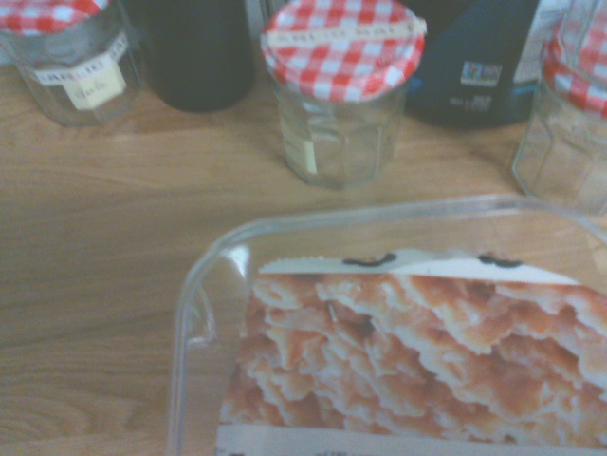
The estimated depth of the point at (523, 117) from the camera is 399 mm.
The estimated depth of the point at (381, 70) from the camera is 303 mm.
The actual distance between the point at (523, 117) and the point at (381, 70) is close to 146 mm.
